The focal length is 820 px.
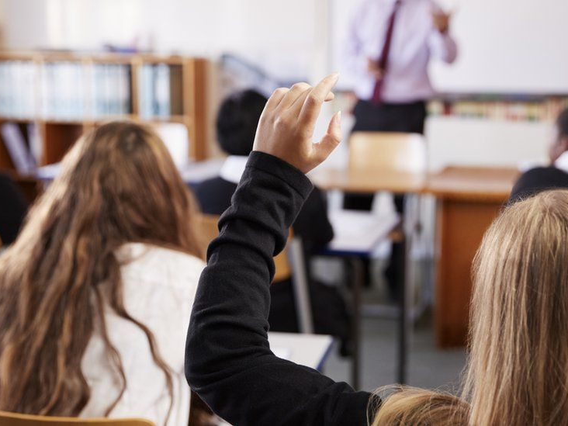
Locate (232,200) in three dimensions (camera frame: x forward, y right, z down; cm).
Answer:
(81, -5, -1)

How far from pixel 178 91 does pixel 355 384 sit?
302cm

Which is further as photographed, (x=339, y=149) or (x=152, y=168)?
(x=339, y=149)

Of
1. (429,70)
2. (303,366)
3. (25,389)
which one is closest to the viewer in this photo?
(303,366)

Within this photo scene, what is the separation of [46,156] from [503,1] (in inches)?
127

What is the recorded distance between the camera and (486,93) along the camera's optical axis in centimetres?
540

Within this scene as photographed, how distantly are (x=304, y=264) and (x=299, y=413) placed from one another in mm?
2041

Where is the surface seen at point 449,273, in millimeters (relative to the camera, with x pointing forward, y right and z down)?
(3695, 751, 274)

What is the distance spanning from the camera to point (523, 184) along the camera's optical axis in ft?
7.92

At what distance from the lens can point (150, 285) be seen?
4.99 ft

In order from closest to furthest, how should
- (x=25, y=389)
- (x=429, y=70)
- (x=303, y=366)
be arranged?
(x=303, y=366) → (x=25, y=389) → (x=429, y=70)

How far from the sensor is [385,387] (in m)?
0.83

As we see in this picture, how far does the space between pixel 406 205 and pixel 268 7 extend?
1892 mm

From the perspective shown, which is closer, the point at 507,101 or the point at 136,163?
the point at 136,163

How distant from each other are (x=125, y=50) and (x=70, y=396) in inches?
177

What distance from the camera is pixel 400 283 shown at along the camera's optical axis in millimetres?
3426

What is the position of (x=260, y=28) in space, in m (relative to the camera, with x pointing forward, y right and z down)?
(5.65, -0.16, -1.27)

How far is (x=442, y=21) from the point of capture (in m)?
4.59

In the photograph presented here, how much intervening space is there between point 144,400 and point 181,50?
462 cm

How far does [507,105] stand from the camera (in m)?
5.38

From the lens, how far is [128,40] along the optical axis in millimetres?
5887

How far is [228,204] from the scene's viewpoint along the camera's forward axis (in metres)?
2.69

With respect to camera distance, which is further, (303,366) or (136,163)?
(136,163)
